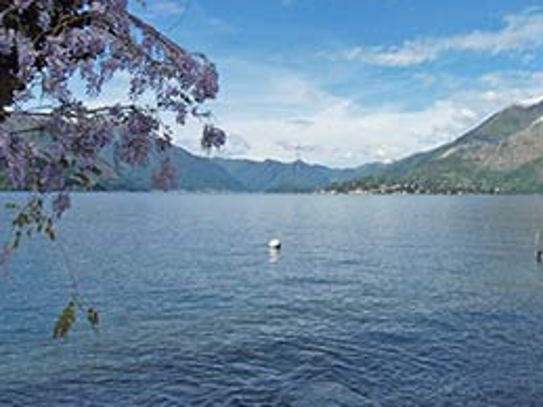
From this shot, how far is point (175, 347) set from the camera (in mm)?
22012

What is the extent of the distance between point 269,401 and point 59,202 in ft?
39.9

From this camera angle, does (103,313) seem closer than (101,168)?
No

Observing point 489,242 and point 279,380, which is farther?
point 489,242

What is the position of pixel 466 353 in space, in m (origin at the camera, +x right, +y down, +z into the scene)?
(6.01, 4.66, 18.92)

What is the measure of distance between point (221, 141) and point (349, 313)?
75.6 feet

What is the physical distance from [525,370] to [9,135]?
1573 centimetres

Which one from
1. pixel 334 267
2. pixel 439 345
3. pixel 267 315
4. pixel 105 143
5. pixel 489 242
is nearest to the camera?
pixel 105 143

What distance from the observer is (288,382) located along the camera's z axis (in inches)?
682

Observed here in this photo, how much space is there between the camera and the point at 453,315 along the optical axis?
2495 centimetres

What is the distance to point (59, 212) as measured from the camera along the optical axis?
492 centimetres

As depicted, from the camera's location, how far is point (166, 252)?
54266mm

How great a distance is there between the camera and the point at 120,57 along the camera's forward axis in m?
4.54

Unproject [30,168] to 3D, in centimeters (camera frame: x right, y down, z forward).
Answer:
(-147, -22, 452)

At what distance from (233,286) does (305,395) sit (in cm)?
2108

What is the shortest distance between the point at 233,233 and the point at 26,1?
73.8 meters

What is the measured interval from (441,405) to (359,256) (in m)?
36.6

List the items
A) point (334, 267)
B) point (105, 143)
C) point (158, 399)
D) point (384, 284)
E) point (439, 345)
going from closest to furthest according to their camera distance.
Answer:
point (105, 143), point (158, 399), point (439, 345), point (384, 284), point (334, 267)

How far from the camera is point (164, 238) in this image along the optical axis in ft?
229

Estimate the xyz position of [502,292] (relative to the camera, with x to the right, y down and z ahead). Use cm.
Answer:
(1132, 443, 2980)

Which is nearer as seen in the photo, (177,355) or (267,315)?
(177,355)

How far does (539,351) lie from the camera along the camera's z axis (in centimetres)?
1820

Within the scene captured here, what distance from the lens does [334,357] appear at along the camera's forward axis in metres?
19.8
